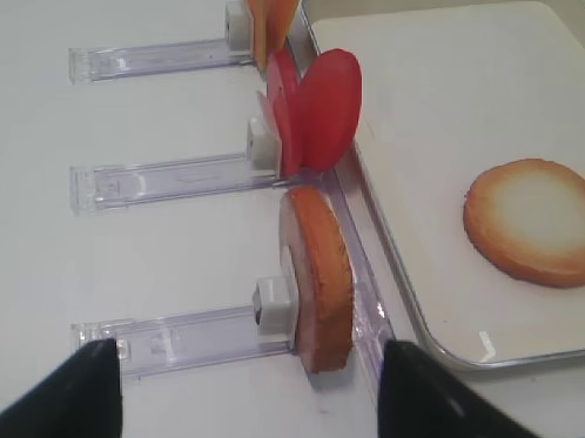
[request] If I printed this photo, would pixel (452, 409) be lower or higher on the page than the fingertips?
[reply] Lower.
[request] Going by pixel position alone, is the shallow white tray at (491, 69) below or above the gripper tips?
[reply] Above.
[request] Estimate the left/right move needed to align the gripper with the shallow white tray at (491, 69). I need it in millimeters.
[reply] 210 mm right.
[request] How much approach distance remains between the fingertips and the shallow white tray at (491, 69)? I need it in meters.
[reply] 0.397 m.
